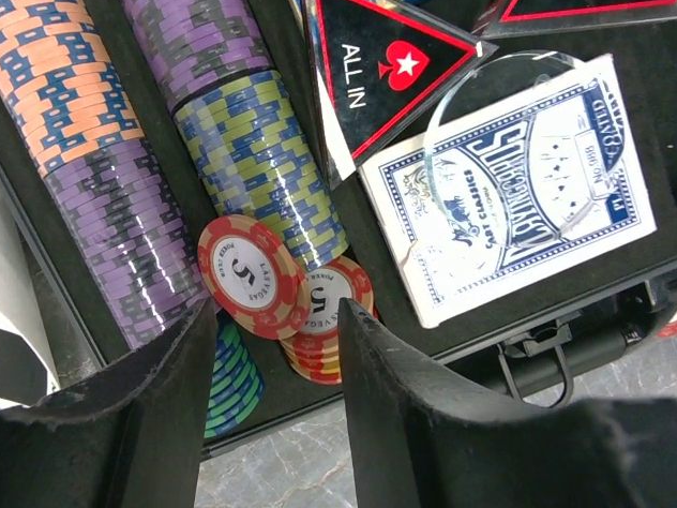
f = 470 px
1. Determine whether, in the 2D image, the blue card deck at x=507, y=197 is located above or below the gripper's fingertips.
In the 2D image, the blue card deck at x=507, y=197 is above the gripper's fingertips.
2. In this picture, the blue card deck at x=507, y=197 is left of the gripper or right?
Pretty sure it's right.
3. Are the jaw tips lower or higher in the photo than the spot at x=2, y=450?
The jaw tips are higher in the photo.
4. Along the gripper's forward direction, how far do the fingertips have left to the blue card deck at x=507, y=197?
Roughly 3.3 cm.
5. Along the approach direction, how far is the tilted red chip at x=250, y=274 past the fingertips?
About 1.1 cm along the axis.
